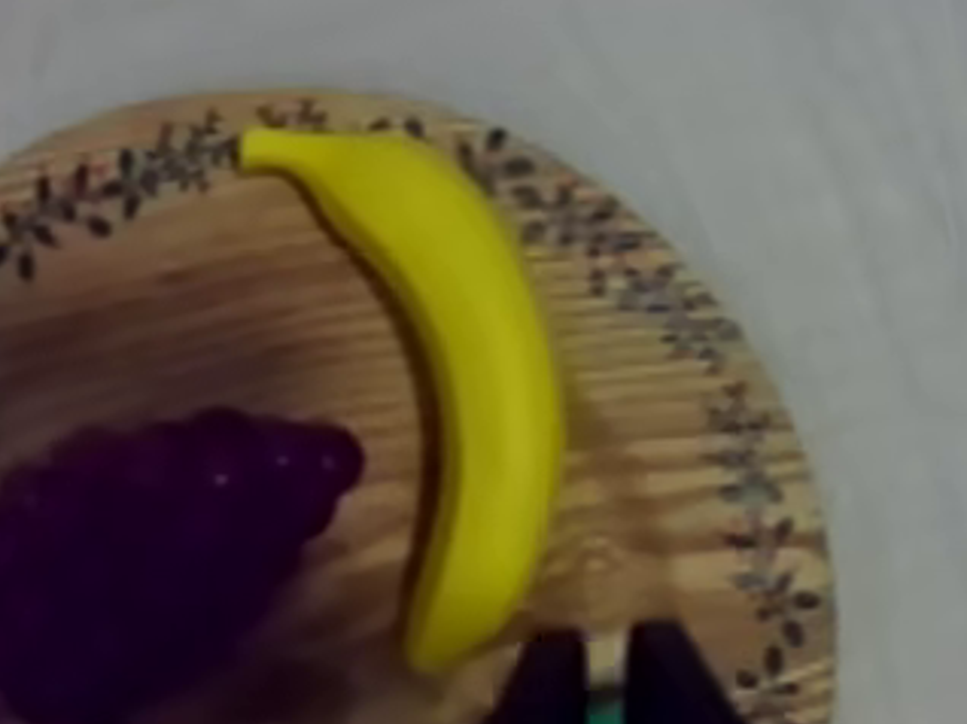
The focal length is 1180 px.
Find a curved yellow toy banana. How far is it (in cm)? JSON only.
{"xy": [393, 196], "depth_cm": 31.4}
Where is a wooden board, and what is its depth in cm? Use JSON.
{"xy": [126, 290], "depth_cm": 31.3}
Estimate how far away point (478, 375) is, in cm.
31.4
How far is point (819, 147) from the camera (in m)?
0.39
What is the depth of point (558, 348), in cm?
34.7
